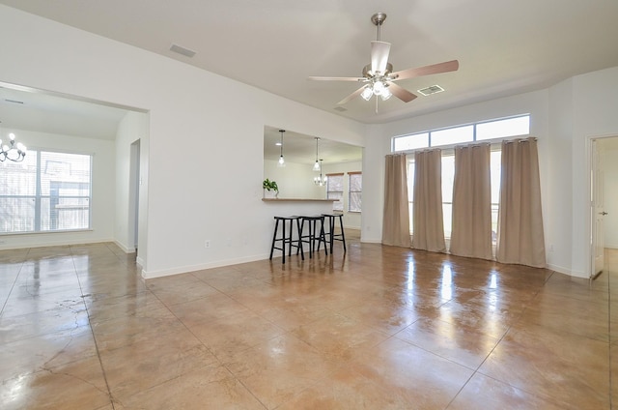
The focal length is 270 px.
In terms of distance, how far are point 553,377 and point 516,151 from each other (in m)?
4.26

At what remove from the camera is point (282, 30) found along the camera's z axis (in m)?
3.06

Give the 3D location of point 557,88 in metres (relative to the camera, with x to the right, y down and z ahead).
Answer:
(4.04, -1.89, 4.33)

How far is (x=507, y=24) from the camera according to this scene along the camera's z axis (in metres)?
2.91

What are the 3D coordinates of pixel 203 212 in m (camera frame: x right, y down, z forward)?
(-1.62, 0.11, 4.08)

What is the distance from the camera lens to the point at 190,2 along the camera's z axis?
2.67 metres

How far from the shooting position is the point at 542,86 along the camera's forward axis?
14.6 ft

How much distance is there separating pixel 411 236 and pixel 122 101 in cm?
599

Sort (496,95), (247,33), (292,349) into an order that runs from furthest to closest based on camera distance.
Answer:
(496,95)
(247,33)
(292,349)

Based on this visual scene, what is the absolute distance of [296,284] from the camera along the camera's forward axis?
137 inches

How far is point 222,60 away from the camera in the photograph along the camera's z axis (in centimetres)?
375

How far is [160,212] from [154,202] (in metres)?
0.16

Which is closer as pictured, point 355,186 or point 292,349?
point 292,349

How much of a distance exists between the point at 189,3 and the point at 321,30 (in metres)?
1.38

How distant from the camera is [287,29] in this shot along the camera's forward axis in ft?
9.96

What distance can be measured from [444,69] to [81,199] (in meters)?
7.78

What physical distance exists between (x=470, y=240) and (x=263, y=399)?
17.0ft

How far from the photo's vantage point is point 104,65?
10.6ft

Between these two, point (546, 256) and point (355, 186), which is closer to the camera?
point (546, 256)

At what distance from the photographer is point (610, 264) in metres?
4.84

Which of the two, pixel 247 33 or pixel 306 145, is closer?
pixel 247 33

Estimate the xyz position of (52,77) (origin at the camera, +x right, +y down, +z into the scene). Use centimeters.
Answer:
(-281, -139, 292)

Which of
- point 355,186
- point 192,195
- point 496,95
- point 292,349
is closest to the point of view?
point 292,349
